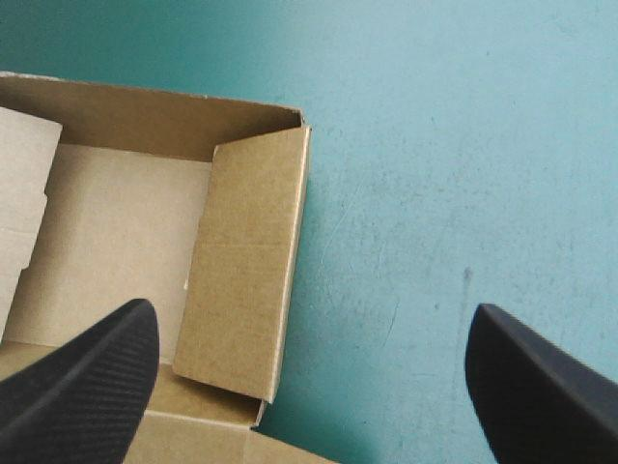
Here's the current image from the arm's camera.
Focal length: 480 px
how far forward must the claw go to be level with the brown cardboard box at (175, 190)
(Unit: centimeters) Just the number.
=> 30.4
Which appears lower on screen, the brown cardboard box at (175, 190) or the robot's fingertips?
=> the robot's fingertips
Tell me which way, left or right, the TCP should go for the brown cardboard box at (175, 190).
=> left
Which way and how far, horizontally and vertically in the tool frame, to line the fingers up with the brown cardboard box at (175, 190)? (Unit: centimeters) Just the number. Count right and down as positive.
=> (-12.1, 6.3)
